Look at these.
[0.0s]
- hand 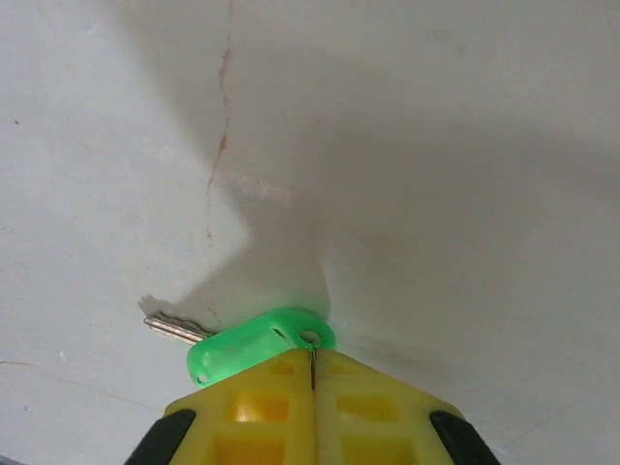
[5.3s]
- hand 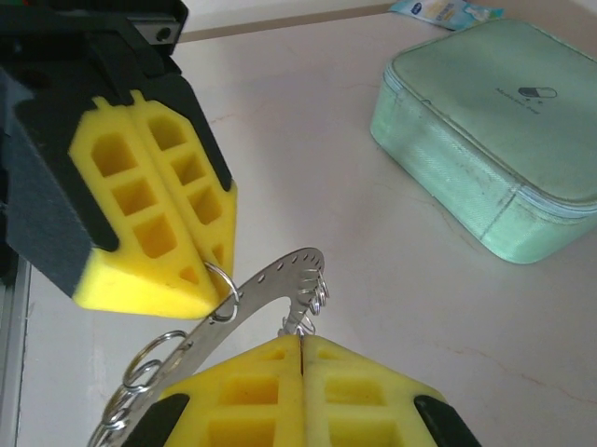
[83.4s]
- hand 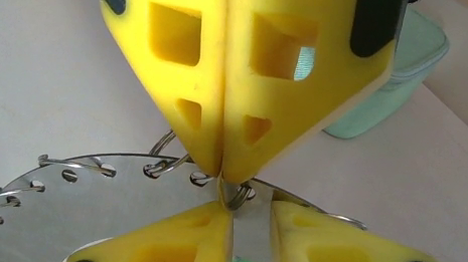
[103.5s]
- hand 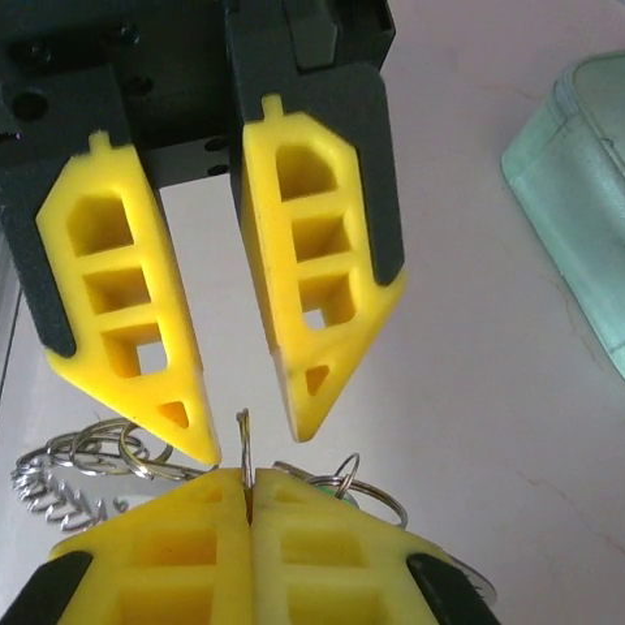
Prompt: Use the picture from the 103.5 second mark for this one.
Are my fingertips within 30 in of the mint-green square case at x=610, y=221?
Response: yes

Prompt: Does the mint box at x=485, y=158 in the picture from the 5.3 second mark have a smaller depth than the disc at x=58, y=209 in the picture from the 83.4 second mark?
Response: no

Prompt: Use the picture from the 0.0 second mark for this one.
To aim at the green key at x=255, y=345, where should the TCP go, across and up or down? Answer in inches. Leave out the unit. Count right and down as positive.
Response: [-0.6, -0.1]

